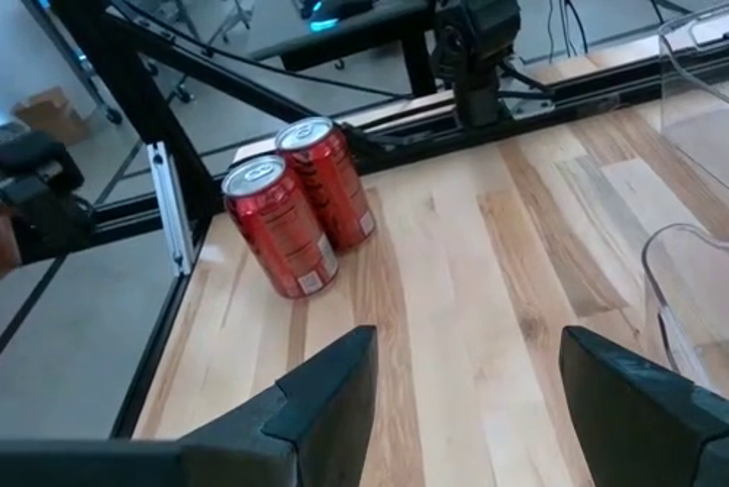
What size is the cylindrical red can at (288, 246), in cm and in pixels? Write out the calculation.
Actual size ≈ 12.7 cm
Opposite edges: (247, 163), (311, 292)
Size in pixels = √((311 - 247)² + (292 - 163)²) = 144 px
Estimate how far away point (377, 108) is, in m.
0.691
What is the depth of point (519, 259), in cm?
42.3
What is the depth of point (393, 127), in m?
0.626
